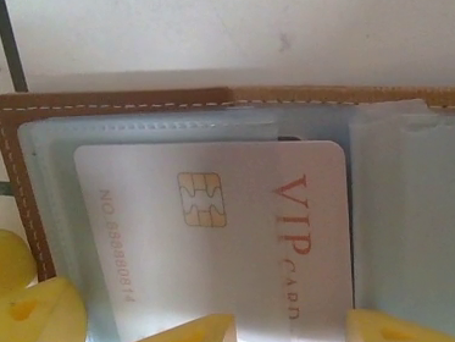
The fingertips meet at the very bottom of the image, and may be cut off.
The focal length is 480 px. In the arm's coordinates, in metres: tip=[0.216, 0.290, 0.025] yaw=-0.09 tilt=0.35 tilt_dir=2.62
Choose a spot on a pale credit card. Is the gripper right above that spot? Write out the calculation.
Pale credit card: pixel (205, 227)
Where the gripper would land: (297, 324)
Error right in the picture ≈ -0.018 m
Error up in the picture ≈ 0.019 m
Picture right, in the arm's axes = (cos(yaw), sin(yaw)) = (cos(-0.09), sin(-0.09)) = (0.996, -0.090)
Picture up, in the arm's axes = (-sin(yaw), cos(yaw)) = (0.090, 0.996)
Move = error right · picture right + error up · picture up = -0.018 · (0.996, -0.090) + 0.019 · (0.090, 0.996) = (-0.016, 0.021) m
Goal = tip + move = (0.216, 0.290) + (-0.016, 0.021) = (0.200, 0.311) m
Length of the move = √((-0.016)² + 0.021²) = 0.026 m
Lined up (within 0.02 m)? 0.026 ≥ 0.02, so no
